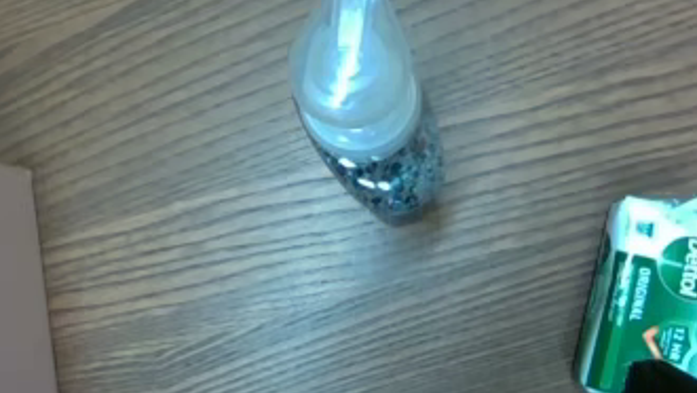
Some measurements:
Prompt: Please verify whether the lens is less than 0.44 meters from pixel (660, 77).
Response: Yes

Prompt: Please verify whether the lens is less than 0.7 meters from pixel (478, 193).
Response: Yes

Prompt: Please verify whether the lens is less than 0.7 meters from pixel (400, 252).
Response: Yes

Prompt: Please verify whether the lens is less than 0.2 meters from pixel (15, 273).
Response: No

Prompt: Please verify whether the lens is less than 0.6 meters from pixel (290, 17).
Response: Yes

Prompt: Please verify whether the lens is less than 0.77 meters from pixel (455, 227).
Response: Yes

